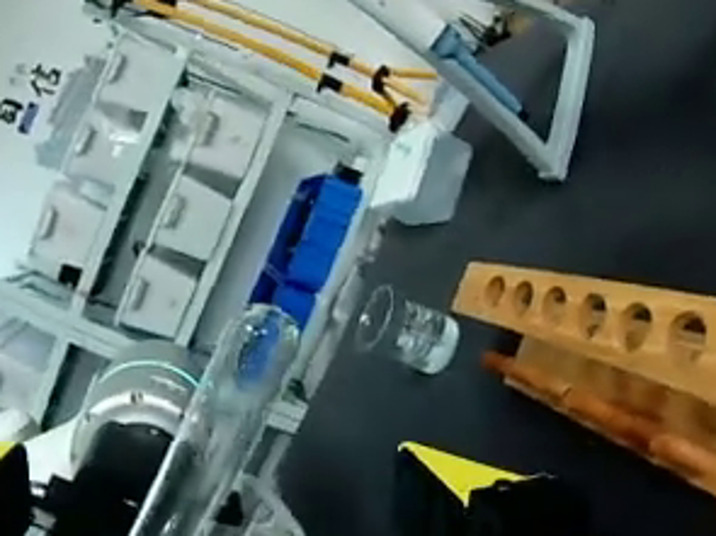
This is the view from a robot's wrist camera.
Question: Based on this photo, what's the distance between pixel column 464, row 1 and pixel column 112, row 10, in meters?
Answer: 2.001 meters

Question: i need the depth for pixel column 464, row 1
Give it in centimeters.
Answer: 264.4 centimeters

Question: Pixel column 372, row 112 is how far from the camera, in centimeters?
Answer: 196.1 centimeters

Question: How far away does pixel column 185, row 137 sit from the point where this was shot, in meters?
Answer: 1.699 meters

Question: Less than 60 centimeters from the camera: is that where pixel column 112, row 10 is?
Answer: No

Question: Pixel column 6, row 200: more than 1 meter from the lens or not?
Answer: Yes

